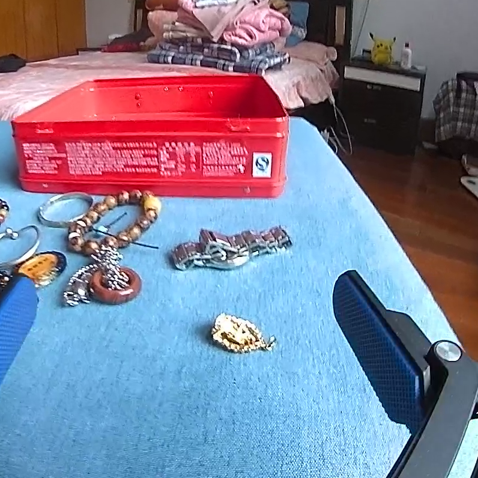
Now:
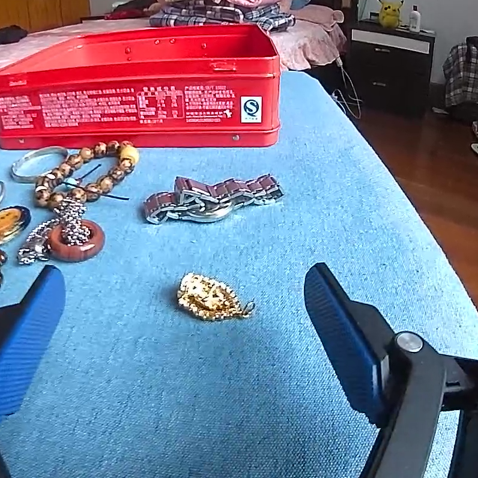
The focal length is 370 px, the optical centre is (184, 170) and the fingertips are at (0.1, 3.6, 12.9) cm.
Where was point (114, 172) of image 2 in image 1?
[141, 222]
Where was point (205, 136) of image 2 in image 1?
[219, 188]
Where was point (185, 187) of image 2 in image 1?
[209, 238]
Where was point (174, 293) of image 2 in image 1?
[207, 331]
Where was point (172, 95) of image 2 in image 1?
[191, 150]
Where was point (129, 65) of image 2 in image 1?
[153, 121]
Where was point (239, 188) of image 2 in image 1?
[255, 239]
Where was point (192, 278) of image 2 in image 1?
[224, 318]
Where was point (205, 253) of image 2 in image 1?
[229, 296]
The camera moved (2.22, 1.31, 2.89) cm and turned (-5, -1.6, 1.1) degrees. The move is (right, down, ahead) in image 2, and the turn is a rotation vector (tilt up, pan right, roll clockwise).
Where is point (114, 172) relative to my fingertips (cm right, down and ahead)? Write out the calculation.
Same point in image 1: (141, 222)
Lens distortion: small
Corrected for the turn = (141, 222) rotated by (5, 1.6, -1.1) degrees = (152, 190)
Disparity in x = 152 - 114 = 38 px
Pixels from centre = 152 - 184 = -32 px
Depth = (focal length * move right - pixels from centre * move ahead) / disparity = (370 * 2.22 - (-32) * 2.89) / 38 = (821.4 - (-92.48)) / 38 = 913.88 / 38 = 24.0 cm
Right of the camera = (x - centre x) * depth / focal length = (114 - 184) * 24.0 / 370 = -4.5 cm
Down from the camera = (y - centre y) * depth / focal length = (172 - 170) * 24.0 / 370 = 0.1 cm
Offset = (right, down, depth) - fingertips = (-4.5, 0.1, 24.0) - (0.1, 3.6, 12.9) = (-4.6, -3.5, 11.1) cm
If I closed now, would that point be between the fingertips? no
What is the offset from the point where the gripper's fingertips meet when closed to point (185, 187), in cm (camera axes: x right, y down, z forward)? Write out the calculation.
Same point in image 1: (209, 238)
Lens distortion: small
Corrected for the turn = (209, 238) rotated by (5, 1.6, -1.1) degrees = (220, 205)
Disparity in x = 220 - 185 = 35 px
Pixels from centre = 220 - 184 = 36 px
Depth = (focal length * move right - pixels from centre * move ahead) / disparity = (370 * 2.22 - 36 * 2.89) / 35 = (821.4 - 104.04) / 35 = 717.36 / 35 = 20.5 cm
Right of the camera = (x - centre x) * depth / focal length = (185 - 184) * 20.5 / 370 = 0.1 cm
Down from the camera = (y - centre y) * depth / focal length = (187 - 170) * 20.5 / 370 = 0.9 cm
Offset = (right, down, depth) - fingertips = (0.1, 0.9, 20.5) - (0.1, 3.6, 12.9) = (0.0, -2.7, 7.6) cm
If I closed now, would that point be between the fingertips? no
